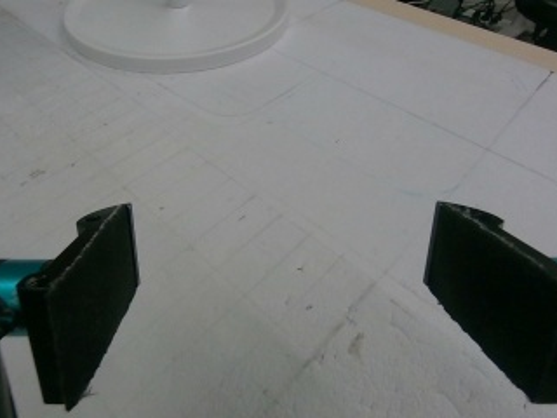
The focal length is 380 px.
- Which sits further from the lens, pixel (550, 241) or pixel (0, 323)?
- Pixel (550, 241), by depth.
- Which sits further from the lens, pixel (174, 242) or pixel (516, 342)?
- Pixel (174, 242), by depth.
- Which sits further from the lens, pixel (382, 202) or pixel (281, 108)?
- Pixel (281, 108), by depth.
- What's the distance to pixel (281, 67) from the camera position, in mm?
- Roughly 306 millimeters.
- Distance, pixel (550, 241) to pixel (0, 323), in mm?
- About 239 millimeters.
